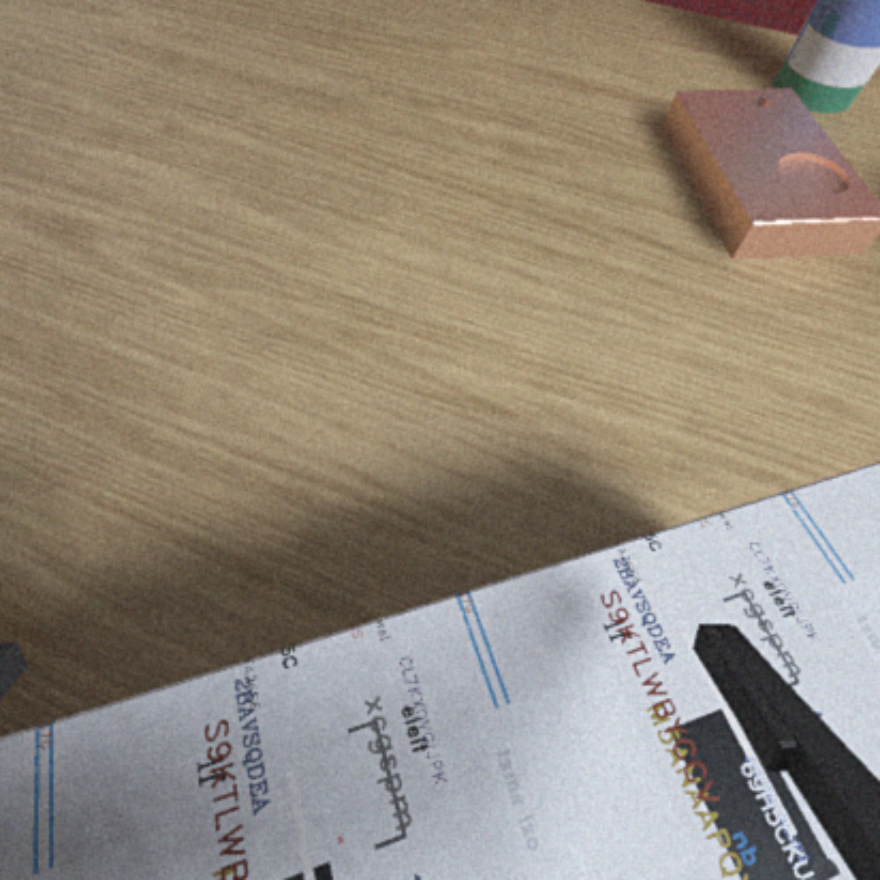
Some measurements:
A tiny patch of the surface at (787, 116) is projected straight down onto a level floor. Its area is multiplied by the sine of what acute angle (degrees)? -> 90
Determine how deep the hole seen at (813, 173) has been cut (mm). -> 3
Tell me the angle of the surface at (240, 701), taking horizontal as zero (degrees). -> 0
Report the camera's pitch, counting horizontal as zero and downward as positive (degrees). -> 58
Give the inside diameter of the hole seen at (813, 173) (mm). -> 35
